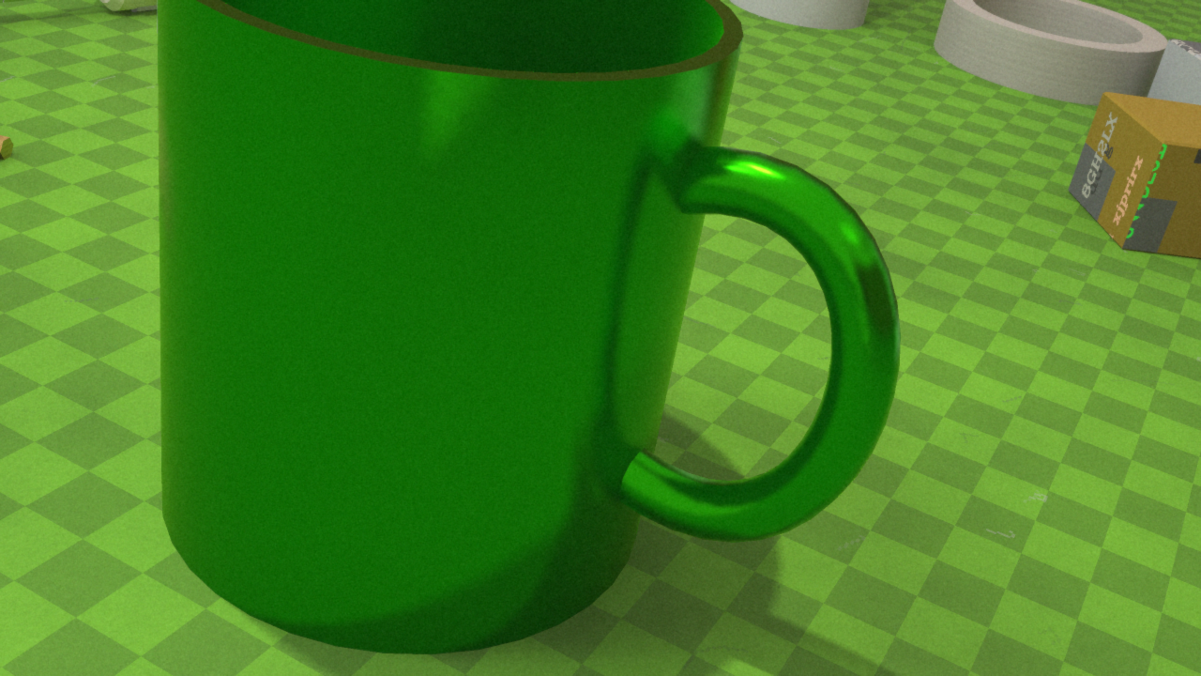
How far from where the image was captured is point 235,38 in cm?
16.4

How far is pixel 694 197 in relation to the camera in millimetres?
186

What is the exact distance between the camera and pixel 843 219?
179 mm

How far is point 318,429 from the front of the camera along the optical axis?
18.5 cm

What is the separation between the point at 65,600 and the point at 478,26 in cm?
12.3

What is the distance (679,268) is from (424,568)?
0.060 metres

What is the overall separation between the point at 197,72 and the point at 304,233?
2.6 cm

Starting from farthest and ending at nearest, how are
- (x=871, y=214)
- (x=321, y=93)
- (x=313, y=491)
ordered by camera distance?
(x=871, y=214) → (x=313, y=491) → (x=321, y=93)

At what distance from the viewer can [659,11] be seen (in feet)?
0.730

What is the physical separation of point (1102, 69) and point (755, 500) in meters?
0.412

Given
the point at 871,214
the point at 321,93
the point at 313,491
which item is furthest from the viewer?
the point at 871,214

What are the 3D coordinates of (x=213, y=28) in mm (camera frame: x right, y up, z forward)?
(-50, 40, 166)

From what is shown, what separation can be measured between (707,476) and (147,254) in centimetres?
14.4

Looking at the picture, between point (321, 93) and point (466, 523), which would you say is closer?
point (321, 93)

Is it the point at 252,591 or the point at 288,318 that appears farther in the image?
the point at 252,591

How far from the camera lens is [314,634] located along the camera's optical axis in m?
0.204

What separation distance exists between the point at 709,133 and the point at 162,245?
0.278 feet

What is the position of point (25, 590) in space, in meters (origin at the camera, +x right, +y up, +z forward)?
(-0.091, -0.040, 0.204)

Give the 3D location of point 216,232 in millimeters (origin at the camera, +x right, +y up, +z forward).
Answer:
(-53, 15, 179)

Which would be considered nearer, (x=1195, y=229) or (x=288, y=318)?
(x=288, y=318)

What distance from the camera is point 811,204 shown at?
17.9cm

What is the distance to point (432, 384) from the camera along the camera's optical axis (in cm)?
18.0

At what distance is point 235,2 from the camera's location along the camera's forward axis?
21.3 cm
